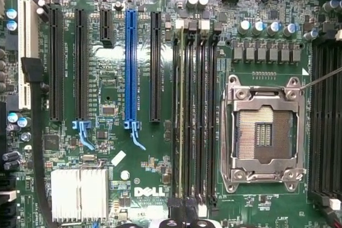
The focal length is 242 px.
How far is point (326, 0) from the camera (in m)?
0.214
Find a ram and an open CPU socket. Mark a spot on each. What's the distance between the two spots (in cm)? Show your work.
Ram: pixel (181, 104), depth ≈ 20.4 cm
Open CPU socket: pixel (264, 132), depth ≈ 21.1 cm
Difference in the image plane ≈ 7.7 cm
Depth difference = 21.1 - 20.4 = 0.7 cm
Straight-line distance = √(difference in the image plane² + depth difference²) = √(7.7² + 0.7²) = 7.7 cm
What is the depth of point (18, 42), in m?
0.183
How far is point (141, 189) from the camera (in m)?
0.207
